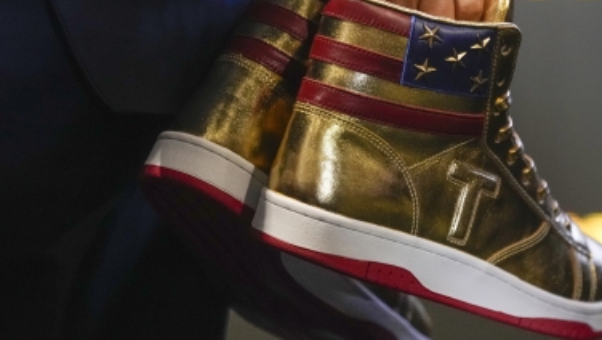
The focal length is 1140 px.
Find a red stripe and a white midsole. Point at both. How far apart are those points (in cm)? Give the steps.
Red stripe: at (391, 111), depth: about 90.2 cm
White midsole: at (429, 263), depth: about 90.3 cm
Offset across the image: about 12.4 cm
Depth offset = 90.3 - 90.2 = 0.1 cm
Total distance = sqrt(offset across the image^2 + depth offset^2) = sqrt(12.4^2 + 0.1^2) = 12.4 cm
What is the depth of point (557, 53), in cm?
219.4
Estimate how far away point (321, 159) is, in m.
0.88
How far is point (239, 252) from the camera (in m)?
0.98
